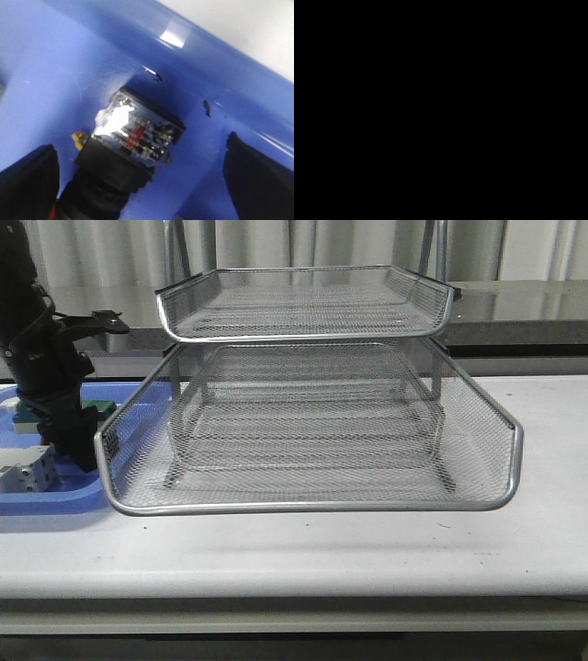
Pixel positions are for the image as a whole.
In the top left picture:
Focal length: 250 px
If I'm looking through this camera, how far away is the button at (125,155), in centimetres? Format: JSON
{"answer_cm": 11}
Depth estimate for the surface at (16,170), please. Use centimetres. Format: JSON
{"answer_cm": 9}
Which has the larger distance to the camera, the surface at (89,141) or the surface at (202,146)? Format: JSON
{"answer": "surface at (202,146)"}
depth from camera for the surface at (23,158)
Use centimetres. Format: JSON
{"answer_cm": 10}
